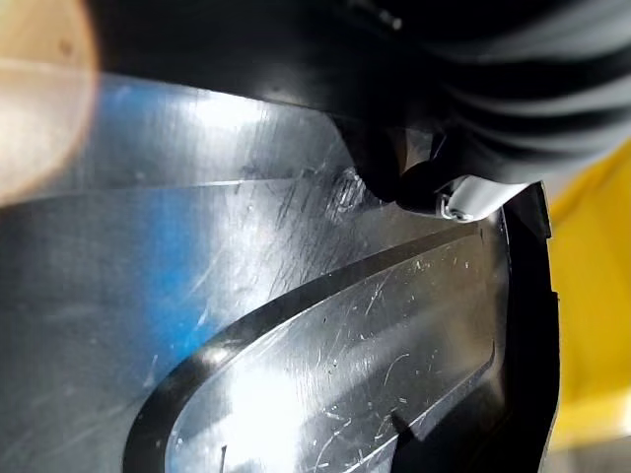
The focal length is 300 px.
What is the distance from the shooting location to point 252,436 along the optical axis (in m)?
0.089

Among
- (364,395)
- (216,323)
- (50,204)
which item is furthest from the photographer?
(364,395)

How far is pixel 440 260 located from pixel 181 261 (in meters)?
0.121

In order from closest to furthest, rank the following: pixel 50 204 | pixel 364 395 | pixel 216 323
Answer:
pixel 50 204
pixel 216 323
pixel 364 395

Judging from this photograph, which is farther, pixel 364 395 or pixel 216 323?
pixel 364 395

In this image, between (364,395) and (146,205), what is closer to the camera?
(146,205)

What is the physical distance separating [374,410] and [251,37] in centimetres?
13.3

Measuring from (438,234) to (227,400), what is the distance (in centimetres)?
11.5

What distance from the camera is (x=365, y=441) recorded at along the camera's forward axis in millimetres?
120

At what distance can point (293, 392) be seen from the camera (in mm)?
99

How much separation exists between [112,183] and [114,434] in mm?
59

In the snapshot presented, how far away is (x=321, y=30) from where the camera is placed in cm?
6.3

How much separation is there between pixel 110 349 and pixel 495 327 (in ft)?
0.693

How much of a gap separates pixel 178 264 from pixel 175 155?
2.7cm

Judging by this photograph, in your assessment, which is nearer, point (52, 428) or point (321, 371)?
point (52, 428)

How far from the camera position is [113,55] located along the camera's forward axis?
0.197ft

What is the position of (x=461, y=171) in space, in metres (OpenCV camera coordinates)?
(0.040, -0.021, 0.087)

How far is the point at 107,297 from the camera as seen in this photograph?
0.224ft

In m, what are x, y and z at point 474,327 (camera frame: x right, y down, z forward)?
(0.090, 0.051, 0.179)

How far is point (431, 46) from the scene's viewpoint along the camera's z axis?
0.063 metres

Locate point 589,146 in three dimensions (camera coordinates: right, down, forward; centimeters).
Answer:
(5.3, -2.0, 6.0)

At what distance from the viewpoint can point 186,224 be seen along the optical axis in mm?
77

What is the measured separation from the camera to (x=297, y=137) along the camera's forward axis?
9.1 centimetres
